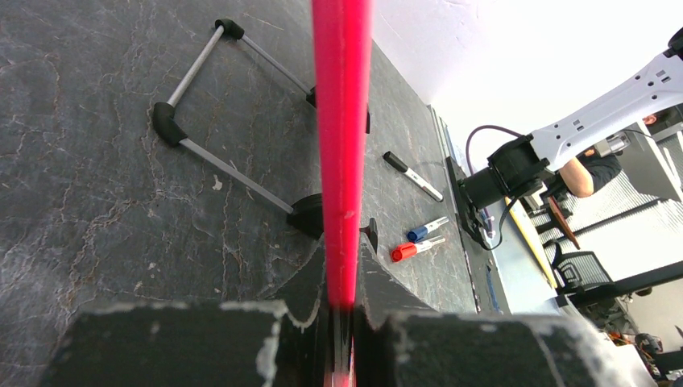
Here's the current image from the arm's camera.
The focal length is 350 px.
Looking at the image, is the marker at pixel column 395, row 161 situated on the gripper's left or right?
right

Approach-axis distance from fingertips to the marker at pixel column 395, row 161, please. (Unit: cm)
23.5

